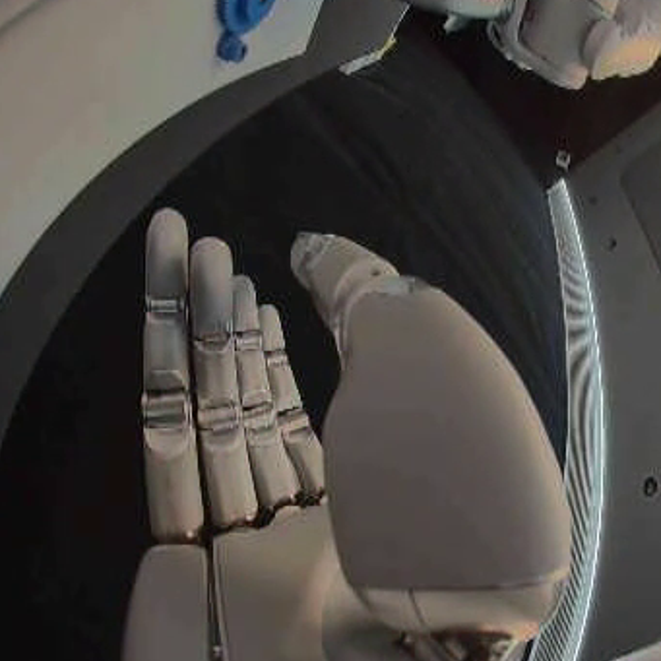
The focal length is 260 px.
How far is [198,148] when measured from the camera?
0.24 metres

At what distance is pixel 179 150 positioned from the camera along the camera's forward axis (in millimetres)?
212

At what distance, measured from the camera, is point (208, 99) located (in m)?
0.20

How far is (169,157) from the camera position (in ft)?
0.68
